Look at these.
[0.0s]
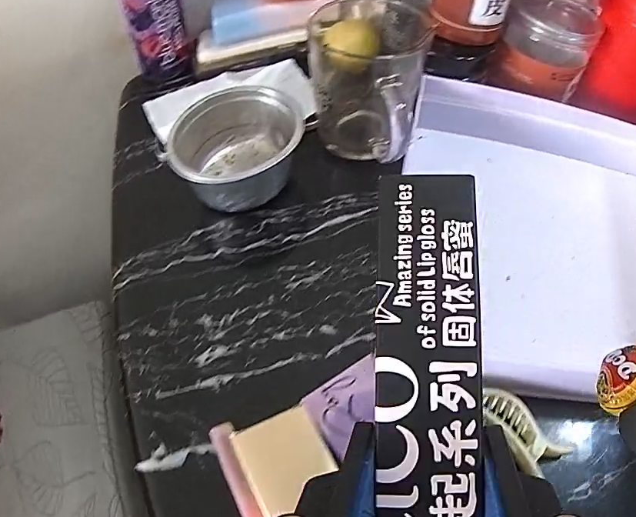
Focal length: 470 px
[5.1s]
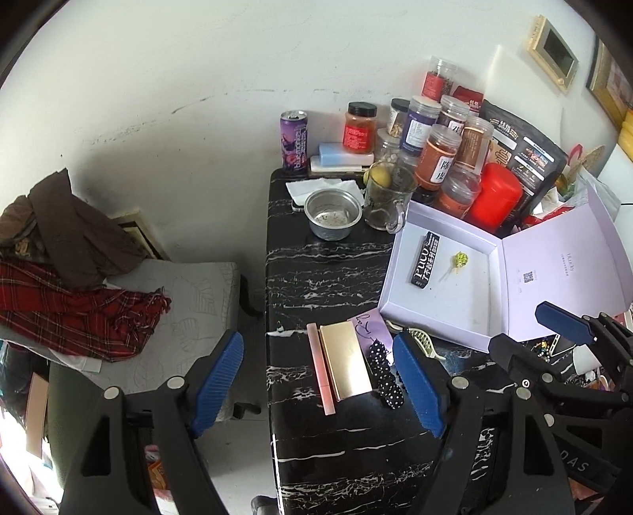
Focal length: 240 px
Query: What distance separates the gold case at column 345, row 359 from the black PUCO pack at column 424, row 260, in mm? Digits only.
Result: 225
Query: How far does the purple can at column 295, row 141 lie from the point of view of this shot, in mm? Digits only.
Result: 453
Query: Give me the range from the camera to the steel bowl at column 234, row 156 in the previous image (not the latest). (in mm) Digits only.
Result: 380
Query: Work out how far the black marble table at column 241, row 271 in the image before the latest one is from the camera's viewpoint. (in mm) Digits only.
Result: 328
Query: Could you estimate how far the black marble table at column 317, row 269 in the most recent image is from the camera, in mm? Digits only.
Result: 404
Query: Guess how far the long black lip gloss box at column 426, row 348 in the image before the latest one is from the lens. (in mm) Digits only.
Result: 104
